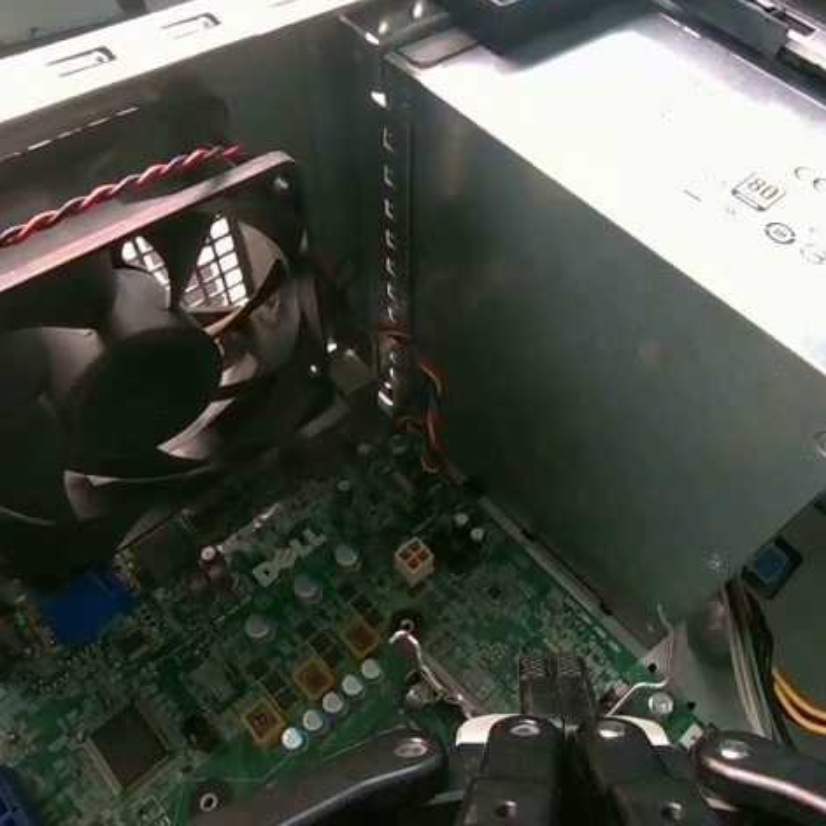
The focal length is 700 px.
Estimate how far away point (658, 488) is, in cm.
18.5
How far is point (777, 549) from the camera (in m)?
0.270
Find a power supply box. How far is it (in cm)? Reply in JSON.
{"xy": [679, 283], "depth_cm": 13.8}
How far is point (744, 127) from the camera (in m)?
0.165
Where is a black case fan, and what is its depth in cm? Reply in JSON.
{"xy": [120, 388], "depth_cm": 15.0}
